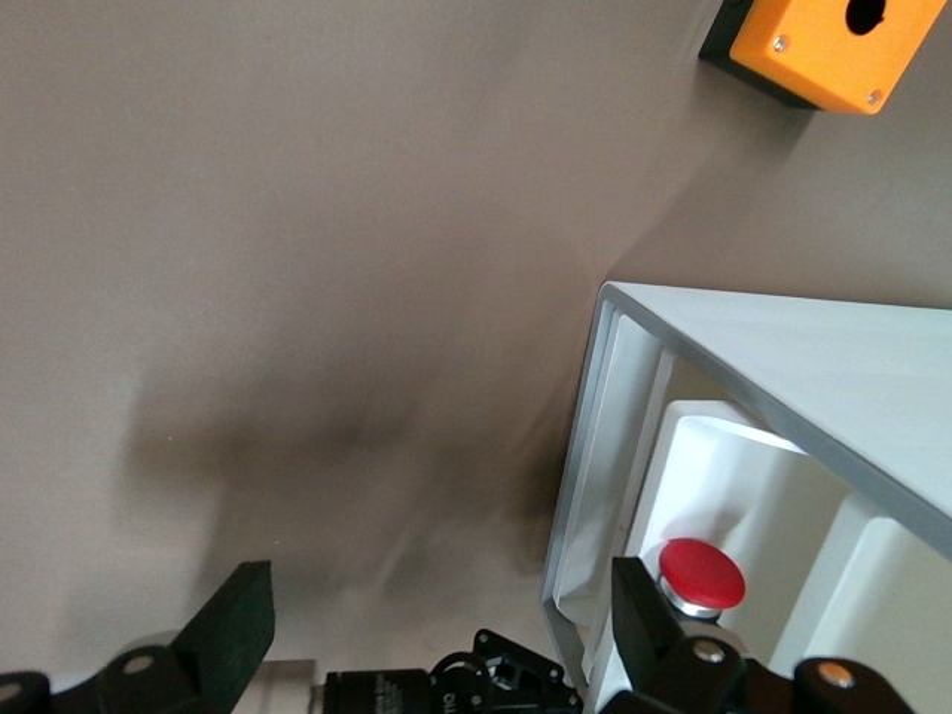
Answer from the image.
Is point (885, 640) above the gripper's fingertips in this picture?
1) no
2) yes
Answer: 1
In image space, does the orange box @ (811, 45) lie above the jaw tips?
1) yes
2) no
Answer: 1
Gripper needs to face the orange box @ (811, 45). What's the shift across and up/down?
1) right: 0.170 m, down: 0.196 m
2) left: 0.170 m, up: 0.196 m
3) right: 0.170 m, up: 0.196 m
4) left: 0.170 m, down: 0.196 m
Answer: 3
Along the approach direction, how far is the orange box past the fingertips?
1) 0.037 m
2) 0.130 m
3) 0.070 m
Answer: 2
